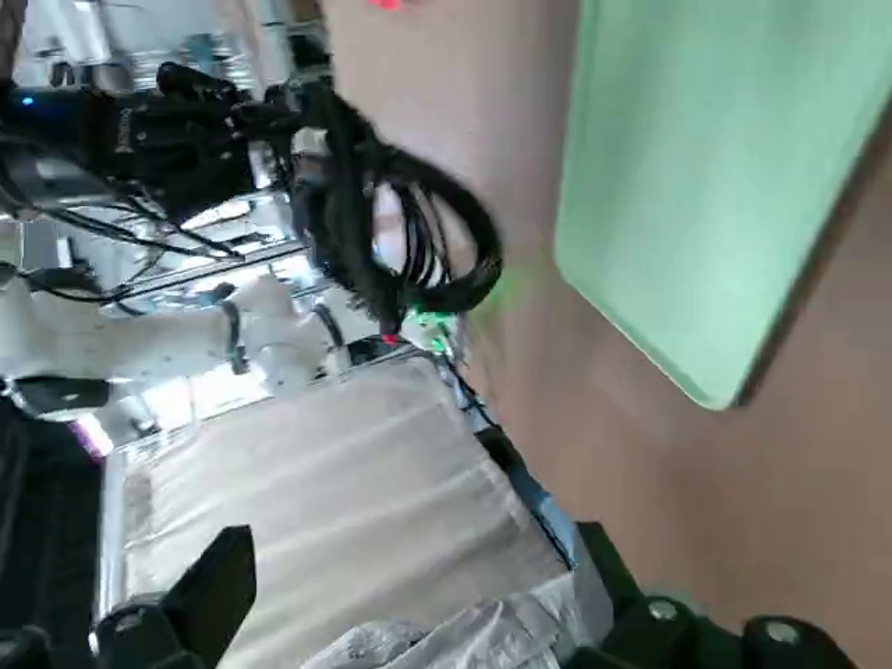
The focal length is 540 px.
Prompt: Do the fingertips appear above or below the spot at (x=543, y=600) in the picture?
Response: above

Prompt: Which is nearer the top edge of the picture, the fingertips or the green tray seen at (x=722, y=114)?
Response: the green tray seen at (x=722, y=114)

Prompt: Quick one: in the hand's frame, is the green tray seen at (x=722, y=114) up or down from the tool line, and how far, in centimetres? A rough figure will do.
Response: up by 18

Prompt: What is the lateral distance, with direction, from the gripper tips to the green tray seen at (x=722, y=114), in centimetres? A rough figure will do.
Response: right by 20

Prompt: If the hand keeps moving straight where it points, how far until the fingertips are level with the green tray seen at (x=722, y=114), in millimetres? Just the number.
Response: 242

